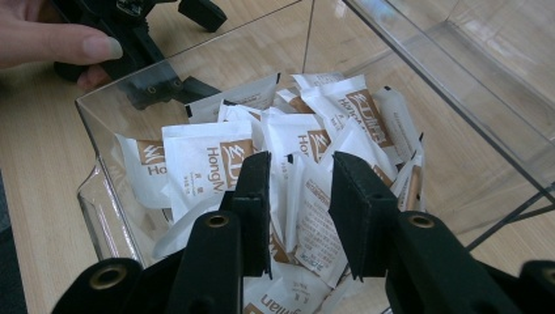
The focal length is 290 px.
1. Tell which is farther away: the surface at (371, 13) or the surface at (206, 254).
the surface at (371, 13)
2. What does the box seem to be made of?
Clear plastic
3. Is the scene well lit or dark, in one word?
Well-lit
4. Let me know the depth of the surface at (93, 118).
approx. 0.134 metres
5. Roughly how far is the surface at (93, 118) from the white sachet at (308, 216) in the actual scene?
approx. 0.113 metres
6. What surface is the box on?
It is on a light wood-look surface.
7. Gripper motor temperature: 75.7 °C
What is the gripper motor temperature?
75.7 °C
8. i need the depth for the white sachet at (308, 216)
approx. 0.139 metres
